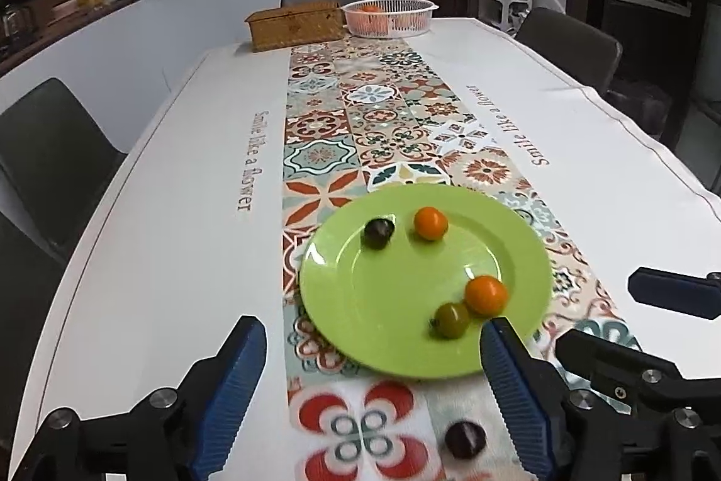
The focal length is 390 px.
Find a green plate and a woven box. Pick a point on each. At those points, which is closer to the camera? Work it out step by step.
Green plate: at (372, 302), depth ≈ 32.0 cm
Woven box: at (302, 24), depth ≈ 92.6 cm
Depths: 32.0 < 92.6
Closer to the camera: green plate
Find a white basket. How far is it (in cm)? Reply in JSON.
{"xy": [403, 15], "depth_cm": 90.8}
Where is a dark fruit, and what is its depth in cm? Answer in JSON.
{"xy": [466, 439], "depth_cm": 21.3}
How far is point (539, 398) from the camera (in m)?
0.08
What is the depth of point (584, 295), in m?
0.31
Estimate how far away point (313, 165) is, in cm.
49.2
